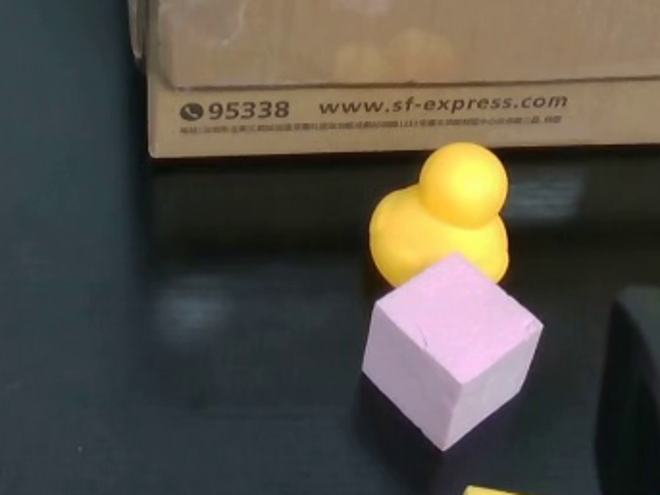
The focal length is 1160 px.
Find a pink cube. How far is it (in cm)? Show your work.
Location: (451, 339)
Endpoints: (395, 291), (505, 401)
Size in the image = √((505 - 395)² + (401 - 291)²) = 156 px
Actual size ≈ 4.9 cm
Depth = focal length · actual size / size in the image = 1160 · 4.9 / 156 = 36.4 cm
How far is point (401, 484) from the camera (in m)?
0.34
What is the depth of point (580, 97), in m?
0.44
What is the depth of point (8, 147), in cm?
44.3
